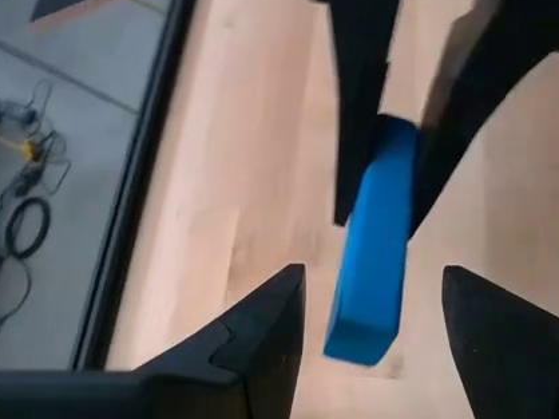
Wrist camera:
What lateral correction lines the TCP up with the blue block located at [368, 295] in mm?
3 millimeters to the left.

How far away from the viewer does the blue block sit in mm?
~96 millimeters.

